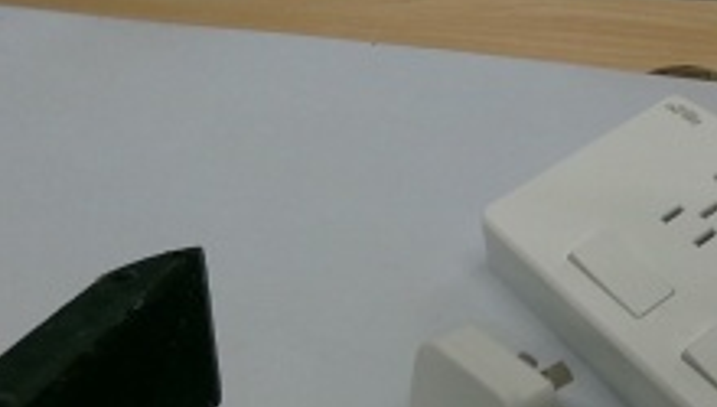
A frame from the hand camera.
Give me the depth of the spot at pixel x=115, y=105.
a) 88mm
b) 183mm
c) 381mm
c
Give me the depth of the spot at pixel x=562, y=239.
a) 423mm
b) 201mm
b
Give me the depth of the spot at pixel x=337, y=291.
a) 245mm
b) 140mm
a
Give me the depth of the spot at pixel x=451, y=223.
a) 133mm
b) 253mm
b
